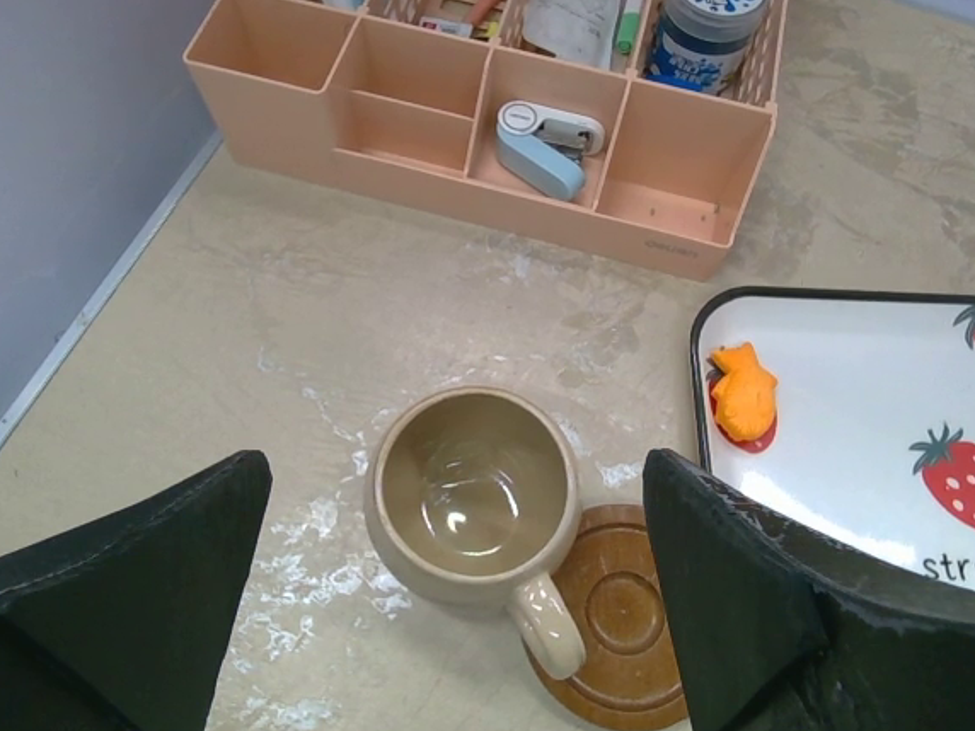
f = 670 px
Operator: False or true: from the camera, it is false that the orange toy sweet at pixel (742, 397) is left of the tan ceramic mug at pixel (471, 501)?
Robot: true
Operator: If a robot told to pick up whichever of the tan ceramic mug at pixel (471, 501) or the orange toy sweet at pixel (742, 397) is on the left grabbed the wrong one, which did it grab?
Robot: the orange toy sweet
